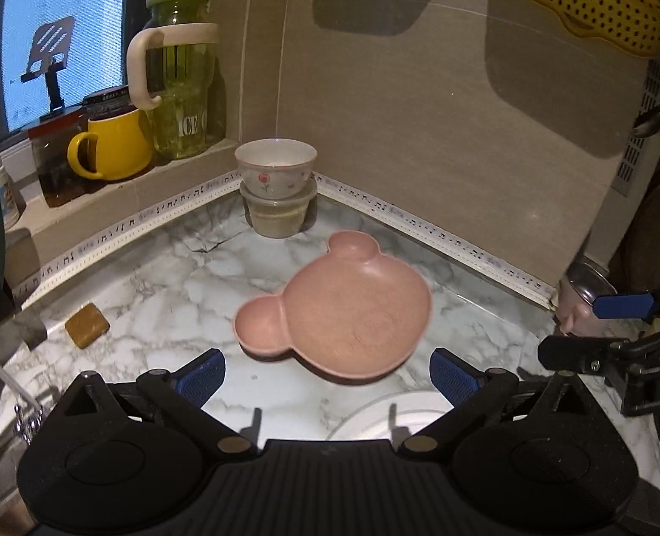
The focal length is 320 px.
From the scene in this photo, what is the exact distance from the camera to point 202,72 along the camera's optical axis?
1.134 feet

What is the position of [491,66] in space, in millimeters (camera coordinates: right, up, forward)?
(177, 224, 266)

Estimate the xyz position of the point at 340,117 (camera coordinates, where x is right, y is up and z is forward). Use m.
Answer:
(0.015, 0.213, 0.416)

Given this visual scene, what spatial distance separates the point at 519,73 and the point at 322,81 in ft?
0.88

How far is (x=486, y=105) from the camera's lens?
0.29 m

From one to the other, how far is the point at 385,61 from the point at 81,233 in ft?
1.40

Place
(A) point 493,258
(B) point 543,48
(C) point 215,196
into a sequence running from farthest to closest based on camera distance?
(C) point 215,196 > (A) point 493,258 > (B) point 543,48

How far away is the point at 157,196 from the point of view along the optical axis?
0.37 meters

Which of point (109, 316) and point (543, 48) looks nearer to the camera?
point (543, 48)

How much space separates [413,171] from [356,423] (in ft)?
1.02

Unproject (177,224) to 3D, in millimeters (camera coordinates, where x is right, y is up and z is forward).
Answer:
(-214, 61, 408)

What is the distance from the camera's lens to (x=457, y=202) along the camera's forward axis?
0.38 metres

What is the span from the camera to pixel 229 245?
1.461 feet

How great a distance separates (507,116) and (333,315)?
12.08 inches

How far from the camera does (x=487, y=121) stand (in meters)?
0.30

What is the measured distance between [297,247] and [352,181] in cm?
12.9

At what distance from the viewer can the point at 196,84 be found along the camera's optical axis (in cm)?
34.5

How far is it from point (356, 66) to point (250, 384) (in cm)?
40.3

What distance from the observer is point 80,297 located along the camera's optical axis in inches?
12.14

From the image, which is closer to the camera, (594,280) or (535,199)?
(535,199)

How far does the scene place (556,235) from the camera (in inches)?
12.29

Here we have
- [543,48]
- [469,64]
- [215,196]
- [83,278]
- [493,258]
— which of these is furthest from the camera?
[215,196]
